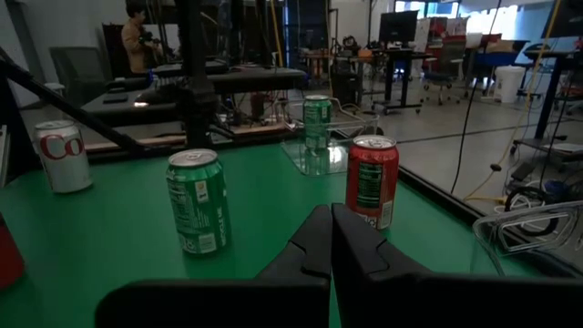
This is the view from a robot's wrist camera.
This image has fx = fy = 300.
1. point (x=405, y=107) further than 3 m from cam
Yes.
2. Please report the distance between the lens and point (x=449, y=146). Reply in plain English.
3.03 m or so.
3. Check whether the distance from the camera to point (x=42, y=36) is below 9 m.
Yes.
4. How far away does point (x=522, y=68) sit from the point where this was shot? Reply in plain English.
Roughly 4.45 m.
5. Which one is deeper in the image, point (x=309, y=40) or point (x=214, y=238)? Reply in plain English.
Farther: point (x=309, y=40)
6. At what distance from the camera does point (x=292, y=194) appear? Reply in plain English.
About 0.51 m.
